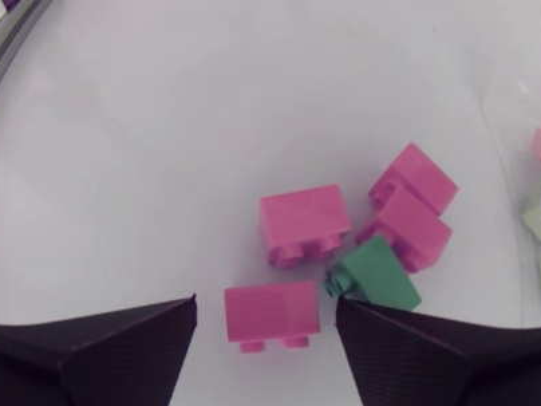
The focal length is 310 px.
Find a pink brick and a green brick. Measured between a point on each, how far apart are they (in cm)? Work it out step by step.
Pink brick: at (272, 310), depth ≈ 10.2 cm
Green brick: at (367, 279), depth ≈ 10.7 cm
Difference across the image ≈ 3.6 cm
Depth difference = 10.7 - 10.2 = 0.5 cm
Total distance = sqrt(difference across the image^2 + depth difference^2) = sqrt(3.6^2 + 0.5^2) = 3.6 cm
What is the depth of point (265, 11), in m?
0.20
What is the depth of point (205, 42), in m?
0.18
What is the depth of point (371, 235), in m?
0.13
